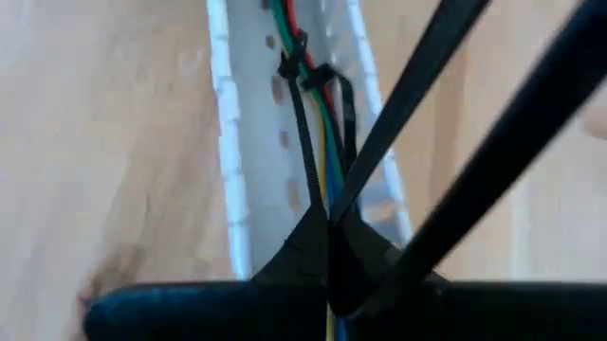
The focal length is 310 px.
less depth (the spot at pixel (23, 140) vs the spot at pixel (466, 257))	spot at pixel (23, 140)
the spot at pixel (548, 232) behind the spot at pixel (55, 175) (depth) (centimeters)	3.3
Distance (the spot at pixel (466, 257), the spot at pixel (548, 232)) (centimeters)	4.9
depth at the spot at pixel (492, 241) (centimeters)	14.4
